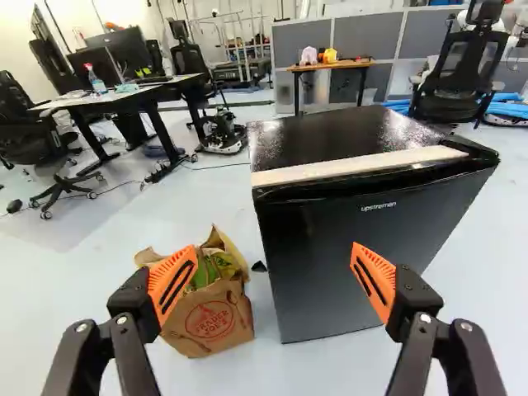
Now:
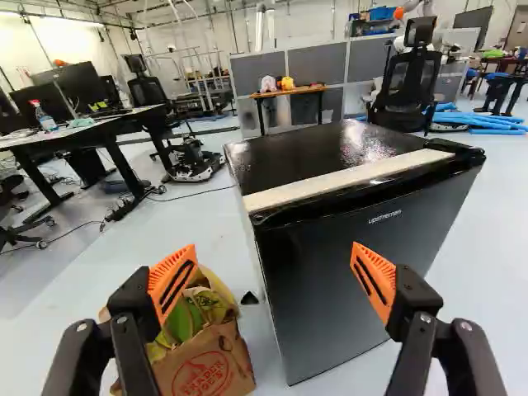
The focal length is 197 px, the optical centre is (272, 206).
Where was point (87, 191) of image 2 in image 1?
[130, 153]
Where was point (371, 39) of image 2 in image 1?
[432, 10]
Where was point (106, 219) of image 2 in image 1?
[145, 179]
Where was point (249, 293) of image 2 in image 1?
[260, 262]
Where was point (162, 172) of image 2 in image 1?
[196, 142]
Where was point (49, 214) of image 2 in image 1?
[98, 169]
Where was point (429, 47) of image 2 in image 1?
[495, 26]
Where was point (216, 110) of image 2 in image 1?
[253, 82]
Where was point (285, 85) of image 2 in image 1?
[326, 58]
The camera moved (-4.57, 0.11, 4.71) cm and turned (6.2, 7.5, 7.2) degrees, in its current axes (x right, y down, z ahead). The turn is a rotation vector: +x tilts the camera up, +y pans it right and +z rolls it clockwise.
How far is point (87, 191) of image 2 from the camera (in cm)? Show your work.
Same point in image 1: (130, 153)
Lens distortion: small
Without the rotation = (130, 153) rotated by (-6.2, -7.5, -7.2) degrees = (85, 192)
Parallax in x = 85 - 87 = -2 px, too small to triangulate
Depth ≈ 242.0 cm
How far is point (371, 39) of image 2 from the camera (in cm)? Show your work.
Same point in image 1: (432, 10)
Lens distortion: too large to triangulate
Depth ≈ 249.9 cm
